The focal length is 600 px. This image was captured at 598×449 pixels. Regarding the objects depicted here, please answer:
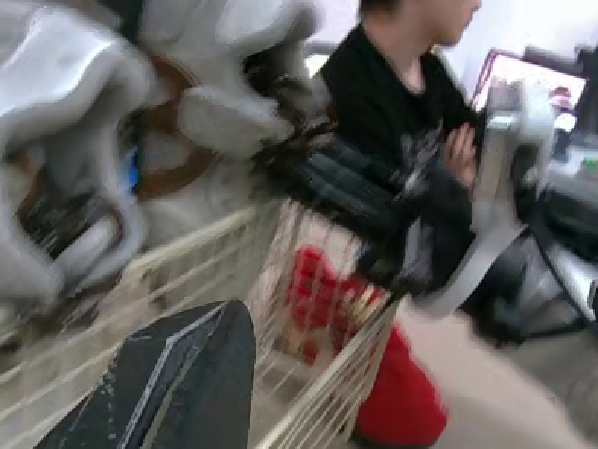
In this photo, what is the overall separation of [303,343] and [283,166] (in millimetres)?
173

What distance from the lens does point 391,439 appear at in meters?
0.343

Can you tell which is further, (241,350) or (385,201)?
(385,201)

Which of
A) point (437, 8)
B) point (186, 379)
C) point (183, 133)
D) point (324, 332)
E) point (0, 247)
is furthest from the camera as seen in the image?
point (437, 8)

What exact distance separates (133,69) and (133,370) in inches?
4.67

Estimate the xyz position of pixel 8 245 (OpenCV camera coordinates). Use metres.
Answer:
(-0.068, 0.005, 0.149)

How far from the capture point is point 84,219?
0.549 feet

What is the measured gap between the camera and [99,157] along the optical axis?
176 mm

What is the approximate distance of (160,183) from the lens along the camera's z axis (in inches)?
9.35

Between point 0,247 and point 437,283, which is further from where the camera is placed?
point 437,283

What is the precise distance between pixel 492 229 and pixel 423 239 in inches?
1.25

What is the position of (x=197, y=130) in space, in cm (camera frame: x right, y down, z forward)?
(-3.7, -3.5, 23.3)

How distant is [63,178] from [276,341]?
0.255 metres

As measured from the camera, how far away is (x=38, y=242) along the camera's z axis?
15.7 centimetres

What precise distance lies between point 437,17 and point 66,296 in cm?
99.3

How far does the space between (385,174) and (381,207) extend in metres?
0.017

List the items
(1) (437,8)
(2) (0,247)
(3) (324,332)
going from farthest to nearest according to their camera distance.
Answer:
(1) (437,8) > (3) (324,332) > (2) (0,247)

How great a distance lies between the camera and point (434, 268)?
0.274m

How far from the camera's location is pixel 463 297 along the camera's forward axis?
274 millimetres

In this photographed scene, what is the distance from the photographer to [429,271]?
0.895 feet

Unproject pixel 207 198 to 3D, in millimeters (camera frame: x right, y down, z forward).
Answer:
(-36, -10, 250)

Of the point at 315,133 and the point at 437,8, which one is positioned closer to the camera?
the point at 315,133

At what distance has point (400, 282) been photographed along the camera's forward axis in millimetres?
272
